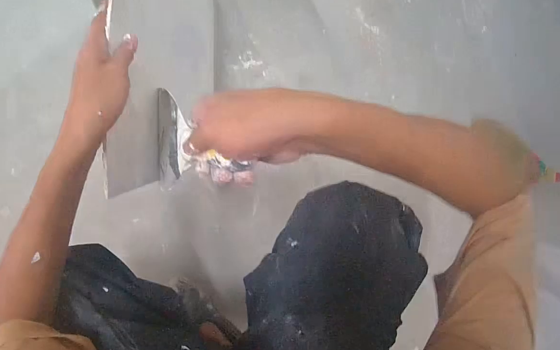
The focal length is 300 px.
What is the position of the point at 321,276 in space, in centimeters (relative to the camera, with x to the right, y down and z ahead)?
(3.9, 8.5, 24.3)

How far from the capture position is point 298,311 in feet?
0.805

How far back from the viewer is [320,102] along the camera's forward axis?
20.7cm

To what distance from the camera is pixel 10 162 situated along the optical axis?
0.589 m

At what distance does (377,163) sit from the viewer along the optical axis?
245 millimetres

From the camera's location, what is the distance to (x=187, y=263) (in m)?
0.711

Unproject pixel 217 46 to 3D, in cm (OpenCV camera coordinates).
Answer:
(-13.3, -30.8, 65.0)

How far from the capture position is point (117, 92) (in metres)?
0.237

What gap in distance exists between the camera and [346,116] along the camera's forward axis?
21.2 centimetres

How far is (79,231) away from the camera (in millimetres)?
680

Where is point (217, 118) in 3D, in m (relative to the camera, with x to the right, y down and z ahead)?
(-0.047, -0.044, 0.223)

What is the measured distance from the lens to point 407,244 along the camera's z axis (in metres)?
0.276
